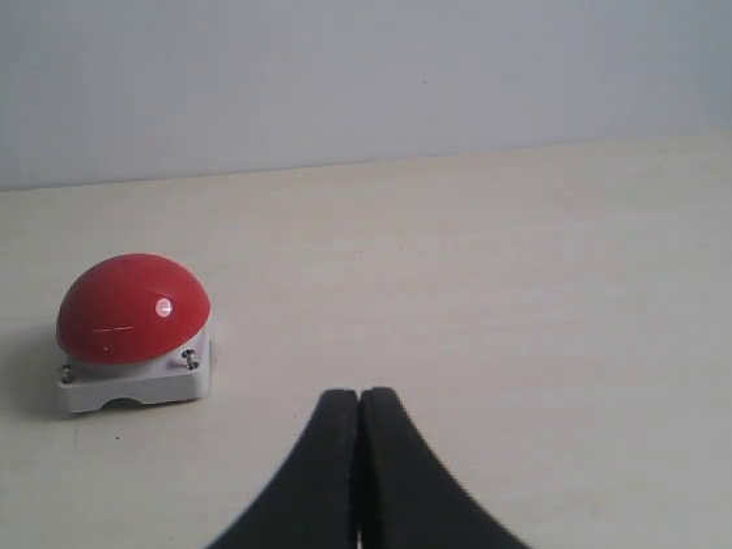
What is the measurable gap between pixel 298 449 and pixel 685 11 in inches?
26.91

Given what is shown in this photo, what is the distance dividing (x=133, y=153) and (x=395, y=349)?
389mm

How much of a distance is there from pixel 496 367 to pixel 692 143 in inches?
17.05

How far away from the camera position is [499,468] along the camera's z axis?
0.35m

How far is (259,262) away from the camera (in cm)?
53.5

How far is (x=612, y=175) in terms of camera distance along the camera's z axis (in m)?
0.64

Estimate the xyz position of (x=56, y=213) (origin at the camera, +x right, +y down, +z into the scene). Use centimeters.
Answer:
(-29.9, -5.9, 62.1)

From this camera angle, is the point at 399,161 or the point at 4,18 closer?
the point at 4,18

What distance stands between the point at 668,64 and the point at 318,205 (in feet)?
1.26

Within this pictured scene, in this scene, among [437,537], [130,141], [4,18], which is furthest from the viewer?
[130,141]

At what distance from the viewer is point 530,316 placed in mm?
459

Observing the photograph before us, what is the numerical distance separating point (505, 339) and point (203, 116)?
1.279 ft

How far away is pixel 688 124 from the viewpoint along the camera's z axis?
70.5cm

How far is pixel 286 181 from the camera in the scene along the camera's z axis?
2.174ft

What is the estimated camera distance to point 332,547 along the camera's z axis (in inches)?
2.75

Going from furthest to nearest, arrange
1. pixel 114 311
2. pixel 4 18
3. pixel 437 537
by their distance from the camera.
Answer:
pixel 4 18 → pixel 114 311 → pixel 437 537

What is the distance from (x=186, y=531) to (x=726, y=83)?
66.9 centimetres

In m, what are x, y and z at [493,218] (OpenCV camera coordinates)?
(0.114, -0.050, 0.579)

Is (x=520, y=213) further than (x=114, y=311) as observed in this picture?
Yes

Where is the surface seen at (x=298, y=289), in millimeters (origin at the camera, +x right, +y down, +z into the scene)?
(-52, 12, 499)

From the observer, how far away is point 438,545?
0.07m

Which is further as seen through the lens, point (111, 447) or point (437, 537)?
point (111, 447)

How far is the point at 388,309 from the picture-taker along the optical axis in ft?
1.55
